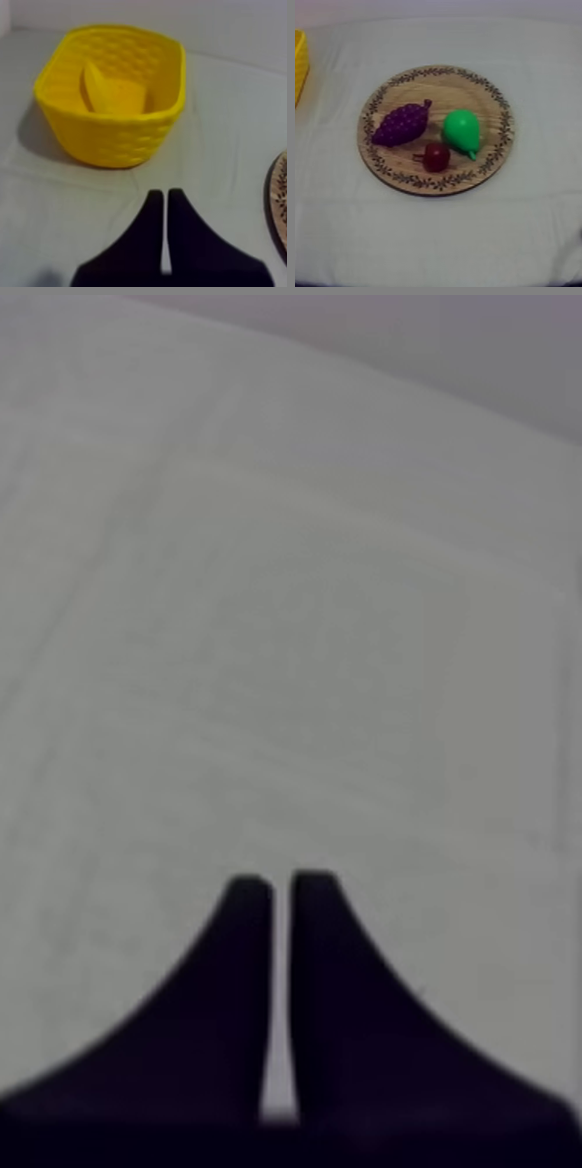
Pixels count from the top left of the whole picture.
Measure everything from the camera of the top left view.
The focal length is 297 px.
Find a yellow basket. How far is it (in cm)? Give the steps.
Location: (112, 145)
Endpoints: (35, 96), (185, 96)
Apparent size = 185 − 35 = 150 px
Physical size ≈ 18.4 cm
Depth = focal length × physical size / apparent size = 297 × 18.4 / 150 = 36.4 cm
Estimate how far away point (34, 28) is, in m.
0.642
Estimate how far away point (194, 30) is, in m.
0.641
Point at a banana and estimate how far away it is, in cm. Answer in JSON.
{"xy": [95, 91], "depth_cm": 50.4}
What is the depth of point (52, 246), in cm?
32.2
